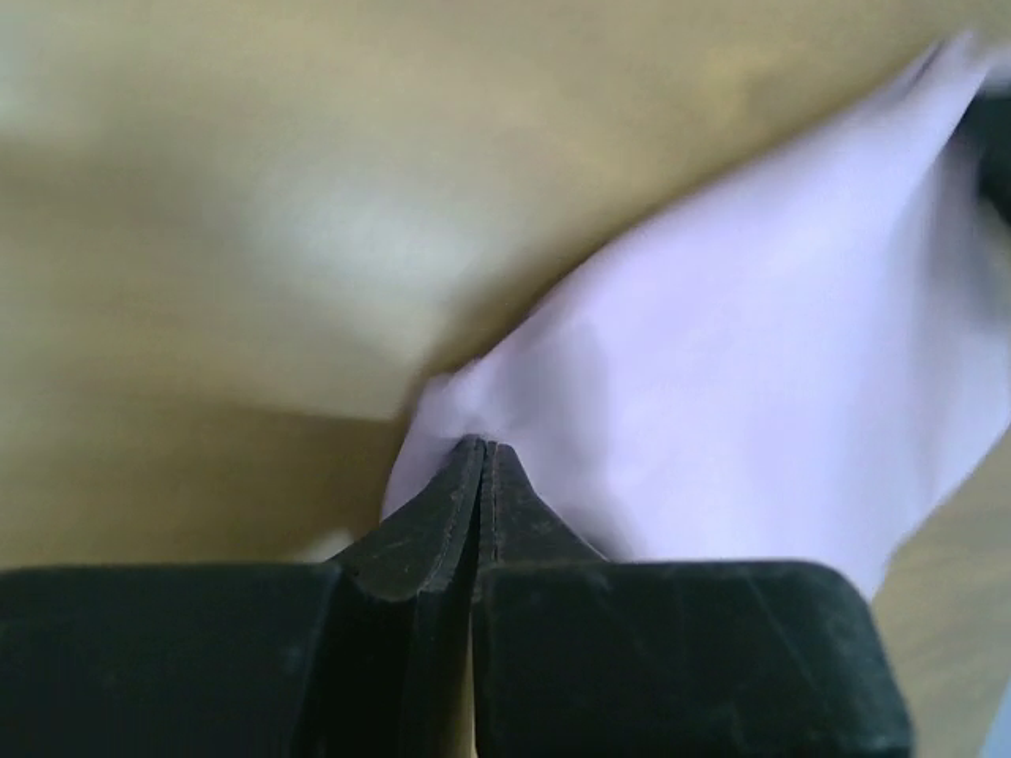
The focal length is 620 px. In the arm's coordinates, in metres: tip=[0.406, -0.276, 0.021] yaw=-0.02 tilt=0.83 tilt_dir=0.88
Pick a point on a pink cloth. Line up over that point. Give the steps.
Pink cloth: at (766, 378)
Going straight down, the gripper lands at: (473, 448)
Gap right in the image ≈ 0.102 m
Gap up in the image ≈ 0.005 m
Image right, in the arm's axes = (cos(yaw), sin(yaw)) = (cos(-0.02), sin(-0.02)) = (1.000, -0.020)
Image up, in the arm's axes = (-sin(yaw), cos(yaw)) = (0.020, 1.000)
Move = gap right * image right + gap up * image up = 0.102 * (1.000, -0.020) + 0.005 * (0.020, 1.000) = (0.102, 0.003) m
Goal = tip + move = (0.406, -0.276) + (0.102, 0.003) = (0.508, -0.273) m
Distance to move = sqrt(0.102^2 + 0.003^2) = 0.102 m
Lined up before moving (within 0.02 m)? 0.102 >= 0.02, so no
